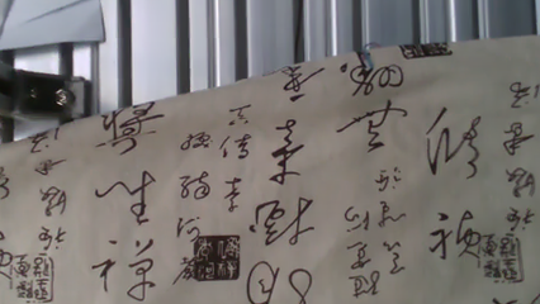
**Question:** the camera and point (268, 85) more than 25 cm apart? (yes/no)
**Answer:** Yes.

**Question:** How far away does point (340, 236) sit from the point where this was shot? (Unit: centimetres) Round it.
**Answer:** 38 cm.

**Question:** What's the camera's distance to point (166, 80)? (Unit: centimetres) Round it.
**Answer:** 38 cm.

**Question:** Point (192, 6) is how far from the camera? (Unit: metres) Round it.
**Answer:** 0.39 m.

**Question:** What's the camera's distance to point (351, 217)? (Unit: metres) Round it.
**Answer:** 0.38 m.

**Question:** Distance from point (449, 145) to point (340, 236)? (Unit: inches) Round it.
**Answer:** 4 in.

